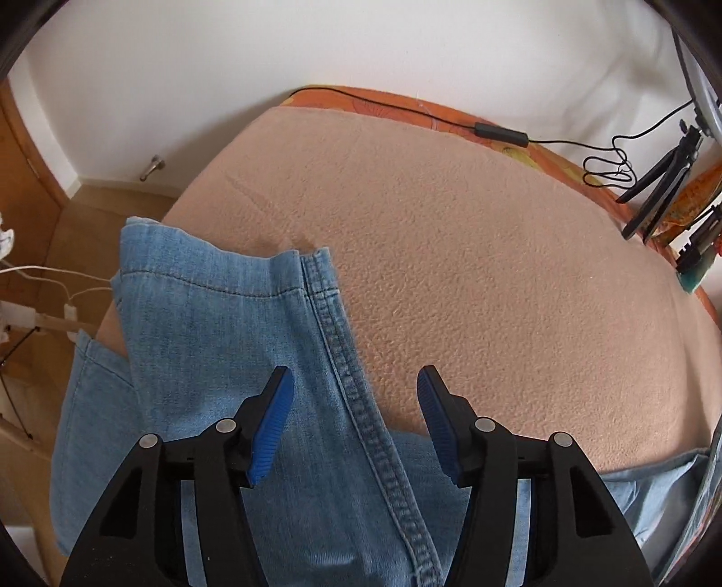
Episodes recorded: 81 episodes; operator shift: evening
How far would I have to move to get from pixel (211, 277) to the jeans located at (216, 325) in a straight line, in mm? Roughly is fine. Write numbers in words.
Thirty-one millimetres

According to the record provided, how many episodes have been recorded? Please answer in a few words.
81 episodes

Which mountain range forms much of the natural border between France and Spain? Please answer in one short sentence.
The Pyrenees form much of the natural border between France and Spain.

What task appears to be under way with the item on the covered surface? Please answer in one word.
Folding

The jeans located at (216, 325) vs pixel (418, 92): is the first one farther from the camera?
No

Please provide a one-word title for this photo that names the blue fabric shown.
Denim

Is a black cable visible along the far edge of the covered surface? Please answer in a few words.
Yes, it is visible.

